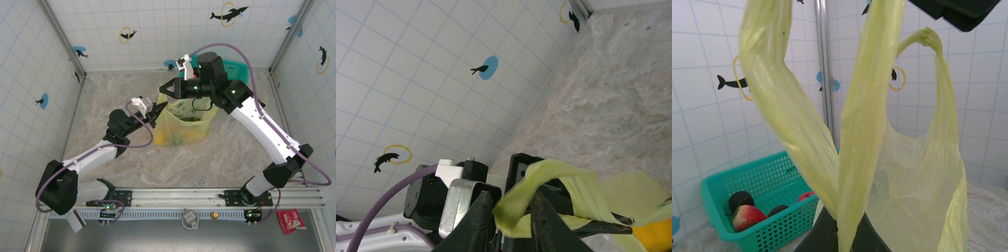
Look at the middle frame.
wrist-cam fingertip alignment to the yellow fruit seen at (652,237) (cm; use signs: + is right and down):
[23, 23]
